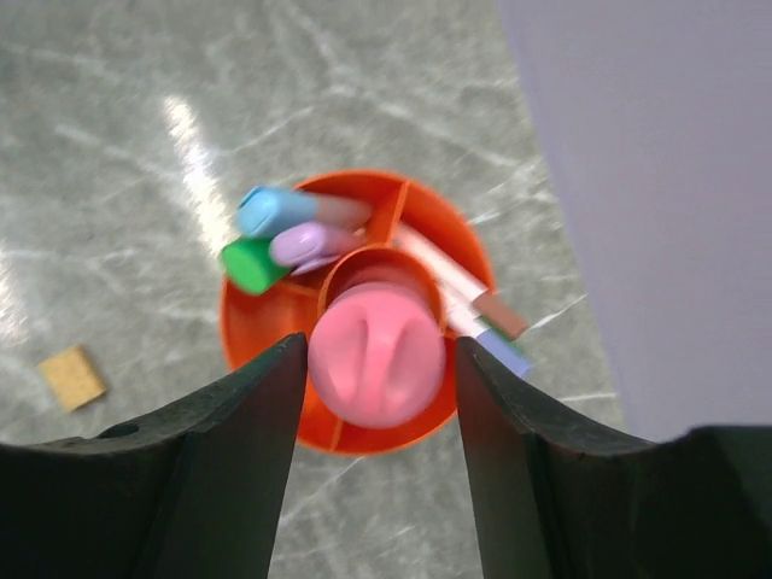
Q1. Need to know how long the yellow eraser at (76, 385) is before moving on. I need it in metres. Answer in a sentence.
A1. Lengthwise, the yellow eraser at (76, 385) comes in at around 0.032 metres.

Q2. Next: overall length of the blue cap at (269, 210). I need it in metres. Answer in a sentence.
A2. The real-world length of the blue cap at (269, 210) comes to approximately 0.034 metres.

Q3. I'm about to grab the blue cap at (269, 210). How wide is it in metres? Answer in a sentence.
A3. The width across the blue cap at (269, 210) works out to 0.020 metres.

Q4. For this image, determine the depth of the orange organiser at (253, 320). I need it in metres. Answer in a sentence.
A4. The depth of the orange organiser at (253, 320) is 0.272 metres.

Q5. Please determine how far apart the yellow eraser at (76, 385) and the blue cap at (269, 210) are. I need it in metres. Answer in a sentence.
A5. Between the yellow eraser at (76, 385) and the blue cap at (269, 210), the distance is 0.175 metres.

